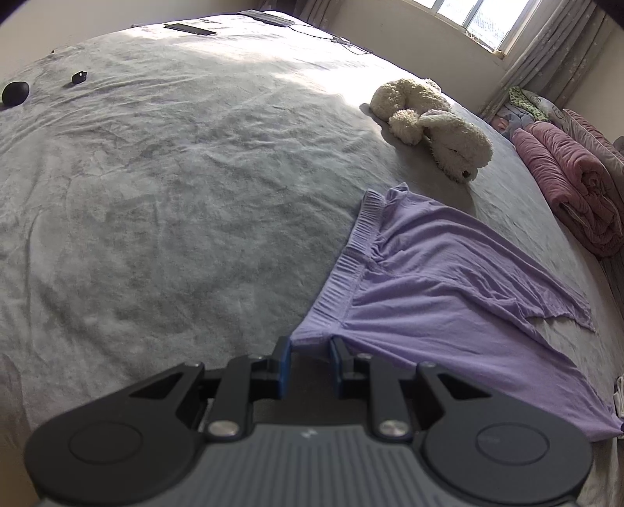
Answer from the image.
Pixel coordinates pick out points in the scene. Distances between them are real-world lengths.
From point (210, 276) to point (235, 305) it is 3 centimeters.
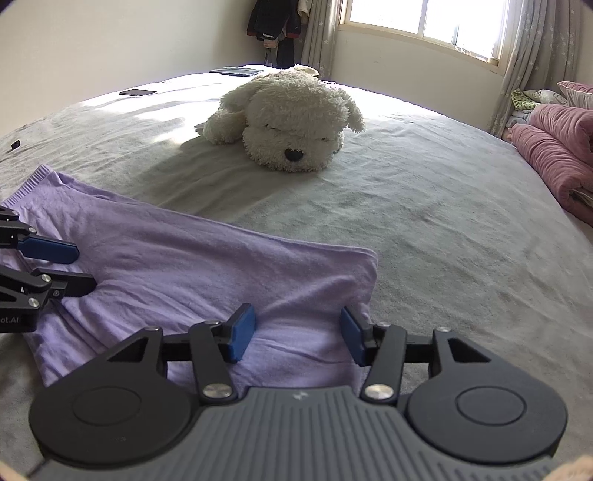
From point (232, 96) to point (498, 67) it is 223 centimeters.
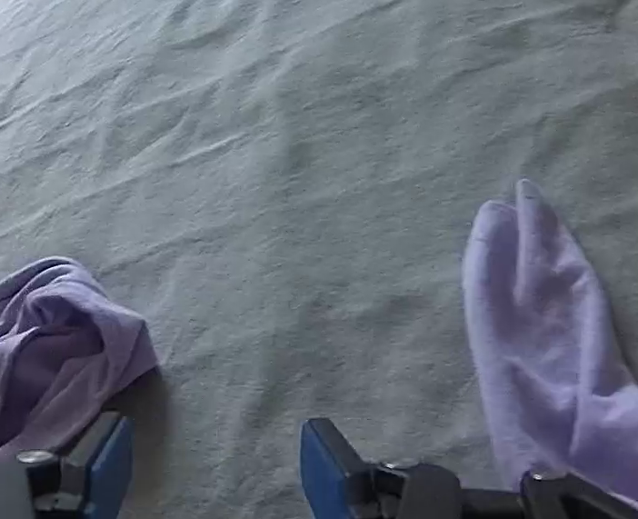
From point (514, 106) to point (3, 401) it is 23 centimeters.
